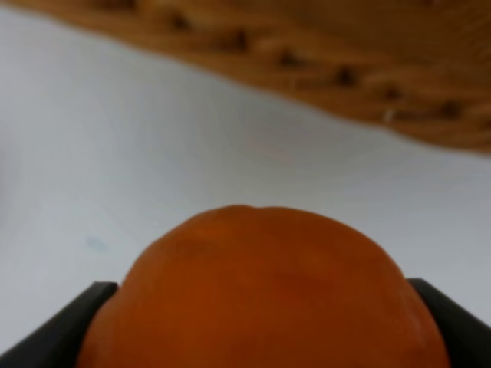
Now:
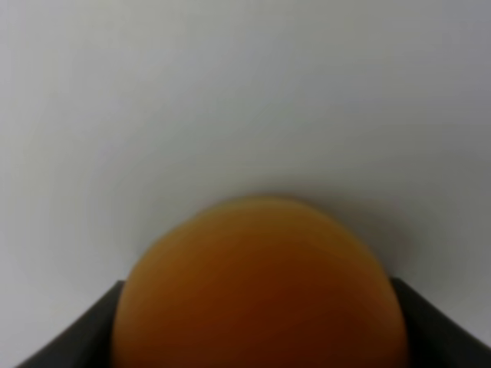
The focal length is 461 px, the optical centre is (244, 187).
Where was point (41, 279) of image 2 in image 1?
out of view
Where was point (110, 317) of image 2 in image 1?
on the gripper
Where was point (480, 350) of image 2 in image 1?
on the gripper
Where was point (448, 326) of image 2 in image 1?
on the gripper
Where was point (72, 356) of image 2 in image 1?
on the gripper
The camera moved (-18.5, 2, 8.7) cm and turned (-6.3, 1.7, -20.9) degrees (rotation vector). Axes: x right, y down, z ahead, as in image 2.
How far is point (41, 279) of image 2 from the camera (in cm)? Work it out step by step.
Match in image 1: out of view, so can't triangulate
Depth by eye ≈ 12.8 cm
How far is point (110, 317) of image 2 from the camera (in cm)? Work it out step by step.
Match in image 1: it moves with the camera, so can't triangulate
Depth by eye ≈ 11.7 cm
